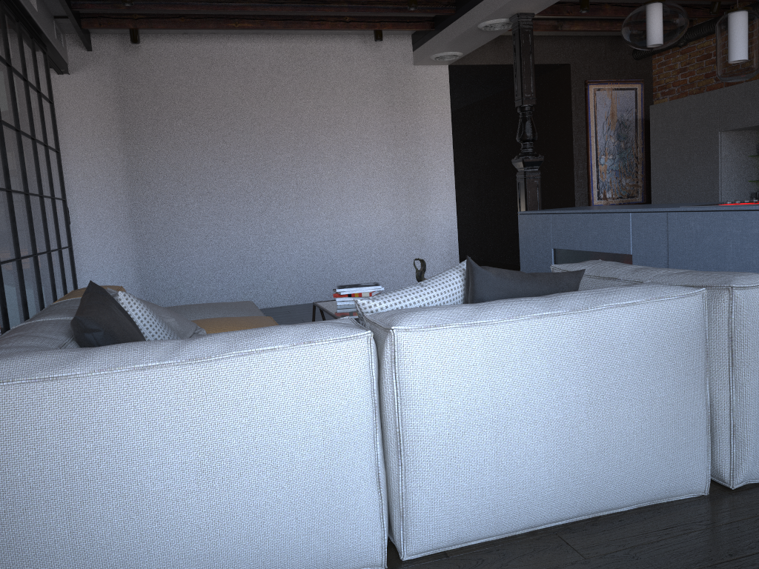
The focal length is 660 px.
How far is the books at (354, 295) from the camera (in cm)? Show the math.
Edges: (333, 295), (378, 294)
Actual size ≈ 26.8 cm
Apparent size = sqrt((378 - 333)^2 + (295 - 294)^2) = 45 px
Distance = focal length * actual size / apparent size = 660 * 26.8 / 45 = 393.1 cm
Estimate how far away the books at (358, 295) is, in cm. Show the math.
Edges: (333, 296), (378, 294)
Actual size ≈ 26.8 cm
Apparent size = sqrt((378 - 333)^2 + (296 - 294)^2) = 45 px
Distance = focal length * actual size / apparent size = 660 * 26.8 / 45 = 393.1 cm
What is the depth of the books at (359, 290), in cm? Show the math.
Edges: (335, 292), (384, 289)
Actual size ≈ 28.7 cm
Apparent size = sqrt((384 - 335)^2 + (292 - 289)^2) = 49 px
Distance = focal length * actual size / apparent size = 660 * 28.7 / 49 = 386.6 cm
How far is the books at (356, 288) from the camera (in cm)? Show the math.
Edges: (335, 290), (381, 286)
Actual size ≈ 27.5 cm
Apparent size = sqrt((381 - 335)^2 + (290 - 286)^2) = 46 px
Distance = focal length * actual size / apparent size = 660 * 27.5 / 46 = 394.6 cm
